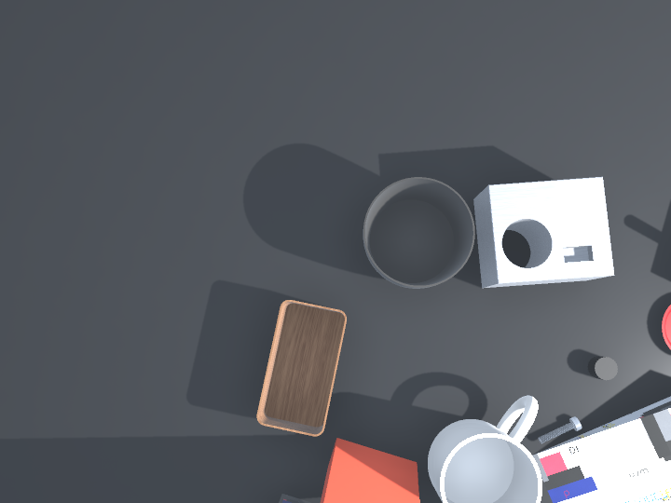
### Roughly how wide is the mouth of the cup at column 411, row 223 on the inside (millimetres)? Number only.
86

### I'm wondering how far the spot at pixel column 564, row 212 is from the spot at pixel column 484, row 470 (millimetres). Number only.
228

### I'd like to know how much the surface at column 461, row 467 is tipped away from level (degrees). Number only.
0

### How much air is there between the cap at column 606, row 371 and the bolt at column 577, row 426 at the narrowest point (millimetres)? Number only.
38

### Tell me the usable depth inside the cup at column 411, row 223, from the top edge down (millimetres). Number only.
59

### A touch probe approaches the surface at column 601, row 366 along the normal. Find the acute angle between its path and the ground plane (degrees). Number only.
89

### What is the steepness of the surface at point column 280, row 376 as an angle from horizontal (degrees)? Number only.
0

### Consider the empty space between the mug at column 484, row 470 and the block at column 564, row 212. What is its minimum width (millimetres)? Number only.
91

